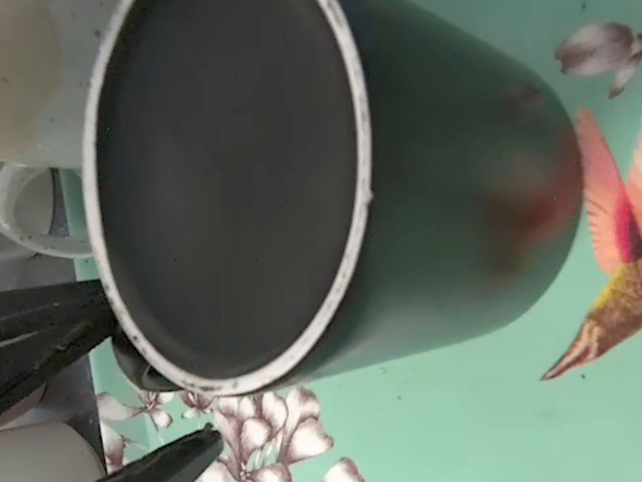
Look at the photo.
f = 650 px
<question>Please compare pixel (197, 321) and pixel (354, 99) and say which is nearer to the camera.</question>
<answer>pixel (354, 99)</answer>
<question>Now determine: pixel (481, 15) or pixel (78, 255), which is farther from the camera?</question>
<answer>pixel (78, 255)</answer>
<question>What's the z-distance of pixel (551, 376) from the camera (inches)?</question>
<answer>about 7.0 inches</answer>
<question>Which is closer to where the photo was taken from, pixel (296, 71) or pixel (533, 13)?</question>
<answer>pixel (296, 71)</answer>
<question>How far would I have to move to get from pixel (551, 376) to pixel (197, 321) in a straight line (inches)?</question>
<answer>about 4.1 inches</answer>
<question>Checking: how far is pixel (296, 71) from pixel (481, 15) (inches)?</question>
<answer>about 3.9 inches</answer>
